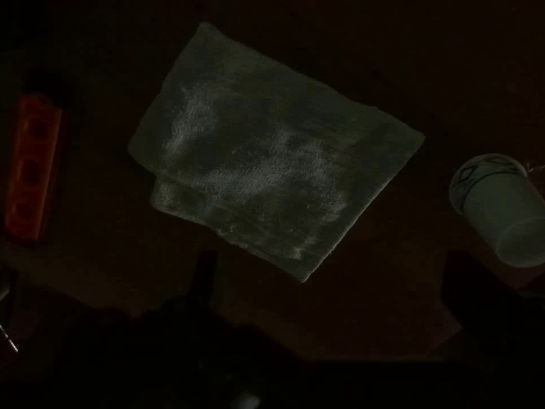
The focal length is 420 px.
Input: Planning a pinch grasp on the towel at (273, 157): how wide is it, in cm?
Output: 24.3
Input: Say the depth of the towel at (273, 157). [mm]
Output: 425
